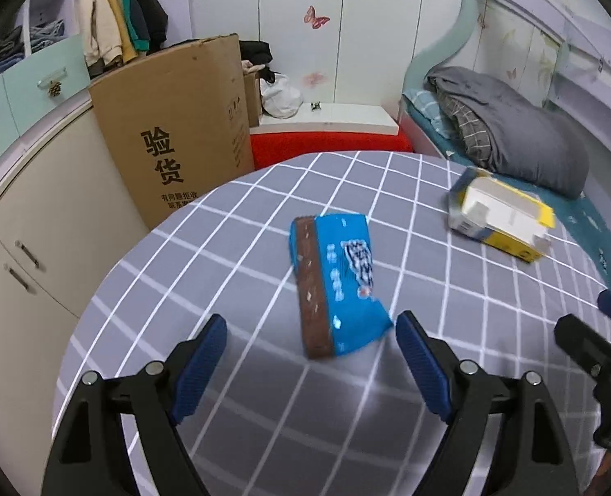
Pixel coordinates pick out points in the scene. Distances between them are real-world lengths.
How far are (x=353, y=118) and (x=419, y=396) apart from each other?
3.882 ft

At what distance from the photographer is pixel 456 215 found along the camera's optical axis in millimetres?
168

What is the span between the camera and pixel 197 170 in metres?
0.738

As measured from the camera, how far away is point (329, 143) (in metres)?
1.052

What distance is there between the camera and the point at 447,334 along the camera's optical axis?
0.411 feet

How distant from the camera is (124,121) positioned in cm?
55.1

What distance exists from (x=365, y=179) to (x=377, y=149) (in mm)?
973

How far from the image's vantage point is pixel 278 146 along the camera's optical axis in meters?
1.059

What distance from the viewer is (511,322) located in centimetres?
12.4

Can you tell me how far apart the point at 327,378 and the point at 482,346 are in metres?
0.098

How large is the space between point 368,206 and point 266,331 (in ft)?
0.402

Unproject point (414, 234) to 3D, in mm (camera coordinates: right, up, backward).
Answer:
(81, 10, -175)

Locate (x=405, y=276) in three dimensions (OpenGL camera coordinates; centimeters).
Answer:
(6.5, -1.8, -15.2)

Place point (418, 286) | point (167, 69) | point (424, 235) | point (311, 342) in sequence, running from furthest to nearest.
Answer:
point (167, 69)
point (424, 235)
point (418, 286)
point (311, 342)

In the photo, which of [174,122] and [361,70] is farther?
[361,70]

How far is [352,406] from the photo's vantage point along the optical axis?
0.105 meters

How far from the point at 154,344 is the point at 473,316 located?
0.199 metres

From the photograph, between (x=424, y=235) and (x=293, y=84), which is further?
(x=293, y=84)

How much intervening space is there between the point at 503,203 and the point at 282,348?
0.594 ft

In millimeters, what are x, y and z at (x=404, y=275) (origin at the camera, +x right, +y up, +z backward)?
(64, -18, -153)

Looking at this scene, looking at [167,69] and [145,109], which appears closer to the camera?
[167,69]

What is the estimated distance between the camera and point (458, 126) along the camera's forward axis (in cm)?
77.1

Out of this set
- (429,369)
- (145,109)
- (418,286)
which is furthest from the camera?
(145,109)
